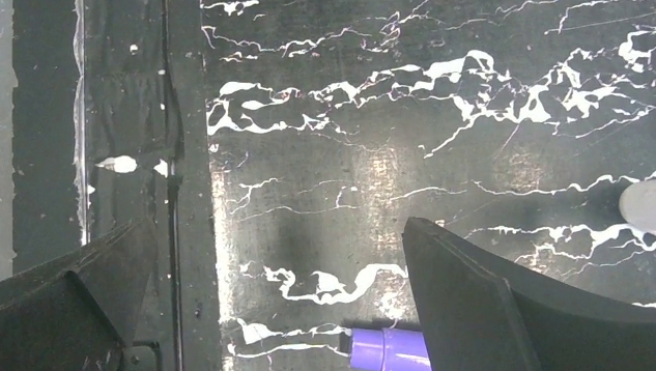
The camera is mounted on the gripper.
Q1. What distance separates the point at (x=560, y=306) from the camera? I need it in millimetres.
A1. 77 mm

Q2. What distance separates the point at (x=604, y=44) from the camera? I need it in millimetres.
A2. 347 mm

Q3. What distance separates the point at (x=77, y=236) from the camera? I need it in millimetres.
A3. 314 mm

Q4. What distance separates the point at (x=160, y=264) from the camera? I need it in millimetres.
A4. 321 mm

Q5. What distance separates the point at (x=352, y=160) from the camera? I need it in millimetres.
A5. 331 mm

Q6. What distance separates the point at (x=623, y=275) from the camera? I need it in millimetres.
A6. 335 mm

